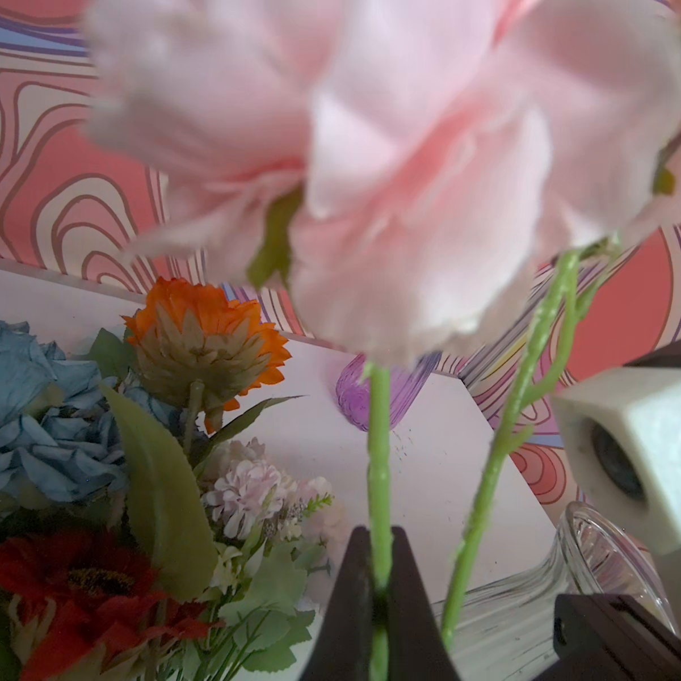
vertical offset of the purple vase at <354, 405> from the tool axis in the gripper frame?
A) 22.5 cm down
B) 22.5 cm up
A
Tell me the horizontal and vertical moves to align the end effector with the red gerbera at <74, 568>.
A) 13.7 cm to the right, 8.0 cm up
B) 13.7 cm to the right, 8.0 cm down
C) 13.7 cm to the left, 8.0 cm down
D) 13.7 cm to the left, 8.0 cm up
C
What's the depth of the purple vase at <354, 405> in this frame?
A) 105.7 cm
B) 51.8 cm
B
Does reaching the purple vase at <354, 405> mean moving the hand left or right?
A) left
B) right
A
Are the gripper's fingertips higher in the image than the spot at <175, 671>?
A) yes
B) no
A
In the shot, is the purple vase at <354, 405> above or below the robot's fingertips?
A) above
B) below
A
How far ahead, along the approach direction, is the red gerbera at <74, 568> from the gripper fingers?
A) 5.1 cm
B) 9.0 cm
A
